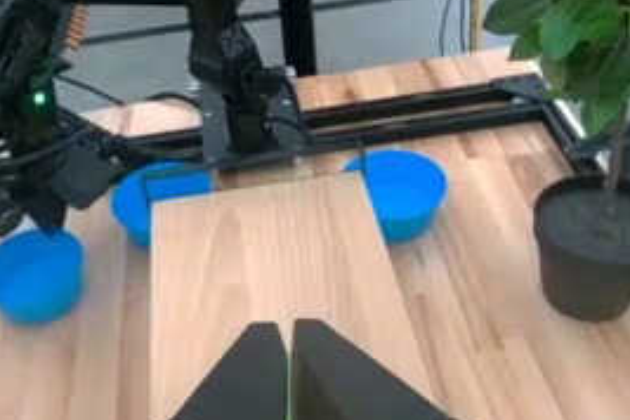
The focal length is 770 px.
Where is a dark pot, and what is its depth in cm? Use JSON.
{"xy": [602, 263], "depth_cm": 65.0}
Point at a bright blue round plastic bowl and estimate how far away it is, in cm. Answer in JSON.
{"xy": [402, 178], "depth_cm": 85.5}
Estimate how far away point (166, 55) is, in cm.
287.3
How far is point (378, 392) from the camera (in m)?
0.081
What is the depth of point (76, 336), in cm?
80.3
